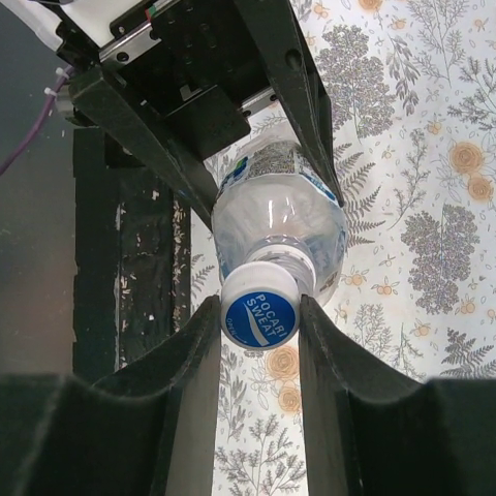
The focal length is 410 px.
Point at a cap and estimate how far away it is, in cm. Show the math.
Position in the image: (260, 299)
Edge pixels: (260, 261), (260, 349)
Size in pixels = 349 - 261 = 88 px
Actual size ≈ 3.2 cm
Distance from the camera = focal length * actual size / size in pixels = 410 * 3.2 / 88 = 14.9 cm
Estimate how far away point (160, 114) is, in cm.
23.6
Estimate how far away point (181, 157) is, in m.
0.226
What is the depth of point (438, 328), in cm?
46.3
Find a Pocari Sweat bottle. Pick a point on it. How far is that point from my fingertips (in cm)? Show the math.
Where the fingertips would meet: pixel (263, 304), depth ≈ 14.9 cm
Pocari Sweat bottle: pixel (279, 224), depth ≈ 17.5 cm
Ahead = object depth - fingertip depth = 17.5 - 14.9 = 2.6 cm
Right of the fingertips ≈ 0.7 cm
Down from the fingertips ≈ -3.1 cm
Total distance = sqrt(ahead^2 + right^2 + down^2) = sqrt(2.6^2 + 0.7^2 + (-3.1)^2) = 4.1 cm
